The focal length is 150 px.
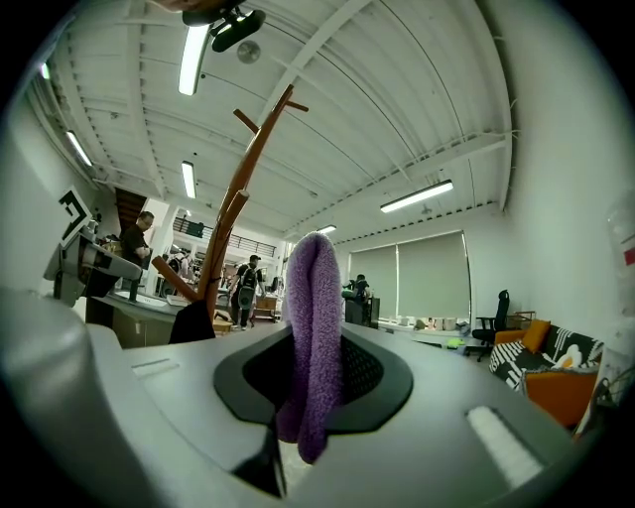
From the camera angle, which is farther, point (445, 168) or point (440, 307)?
point (440, 307)

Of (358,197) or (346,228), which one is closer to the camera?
(358,197)

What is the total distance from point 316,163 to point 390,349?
2.348 meters

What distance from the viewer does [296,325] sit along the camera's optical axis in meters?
0.085

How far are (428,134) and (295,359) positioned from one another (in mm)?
2275

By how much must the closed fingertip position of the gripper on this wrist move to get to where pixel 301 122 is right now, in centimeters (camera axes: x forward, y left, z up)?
(131.5, 18.1, 149.6)

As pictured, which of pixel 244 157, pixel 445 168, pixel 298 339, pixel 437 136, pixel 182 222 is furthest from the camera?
pixel 182 222

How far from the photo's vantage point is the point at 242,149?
1.801 m

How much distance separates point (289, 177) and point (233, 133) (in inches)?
42.24

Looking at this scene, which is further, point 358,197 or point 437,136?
point 358,197

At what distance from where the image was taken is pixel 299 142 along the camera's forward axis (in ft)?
5.551

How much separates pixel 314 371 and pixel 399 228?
4070 mm

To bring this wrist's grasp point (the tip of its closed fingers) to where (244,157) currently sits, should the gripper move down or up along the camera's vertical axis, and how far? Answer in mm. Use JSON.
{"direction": "up", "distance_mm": 246}

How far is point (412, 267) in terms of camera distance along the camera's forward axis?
10.521 ft

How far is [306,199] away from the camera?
116.04 inches

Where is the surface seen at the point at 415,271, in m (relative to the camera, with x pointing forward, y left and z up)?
(3.135, -2.278, -0.534)

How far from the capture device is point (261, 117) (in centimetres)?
125.4

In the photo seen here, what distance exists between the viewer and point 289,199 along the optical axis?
9.844 ft

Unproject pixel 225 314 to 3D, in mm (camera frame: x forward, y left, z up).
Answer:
(2036, 1438, -1027)

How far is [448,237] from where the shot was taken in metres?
2.645

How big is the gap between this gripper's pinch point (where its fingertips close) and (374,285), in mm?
4201

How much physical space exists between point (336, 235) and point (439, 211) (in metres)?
2.713

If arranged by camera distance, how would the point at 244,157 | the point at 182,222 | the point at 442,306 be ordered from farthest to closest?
1. the point at 182,222
2. the point at 442,306
3. the point at 244,157

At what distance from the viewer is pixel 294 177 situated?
7.691ft

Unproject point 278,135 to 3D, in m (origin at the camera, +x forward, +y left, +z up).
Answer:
(1.600, 0.493, 1.423)

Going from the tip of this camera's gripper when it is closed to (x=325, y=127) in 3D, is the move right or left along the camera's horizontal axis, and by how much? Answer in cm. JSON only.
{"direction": "right", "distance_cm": 10.4}

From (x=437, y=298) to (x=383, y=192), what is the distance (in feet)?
8.102
